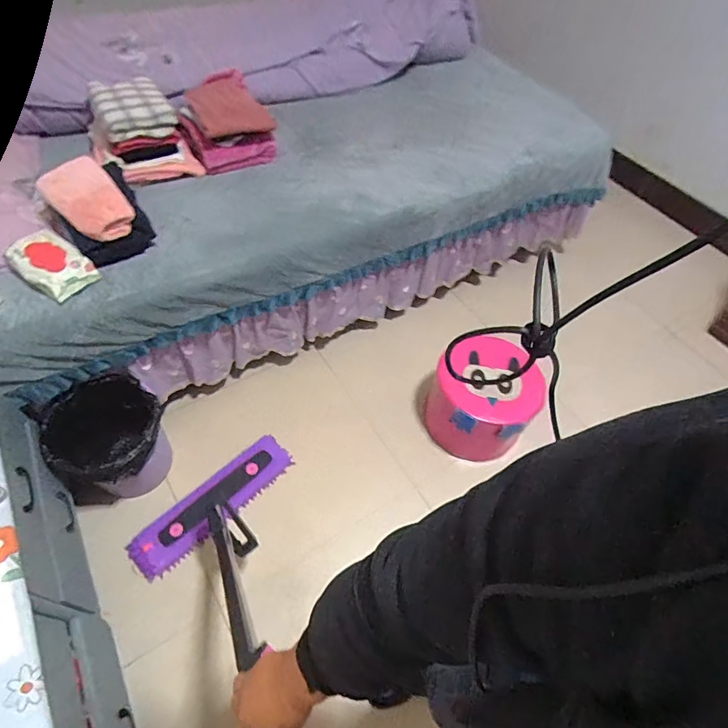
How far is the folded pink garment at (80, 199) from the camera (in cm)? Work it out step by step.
Edge pixels: (57, 166), (124, 236)
Real span: about 22.9 cm
Span in the image = sqrt((124 - 57)^2 + (236 - 166)^2) = 97 px
Focal length: about 460 px
Depth = focal length * real span / span in the image = 460 * 22.9 / 97 = 108.6 cm
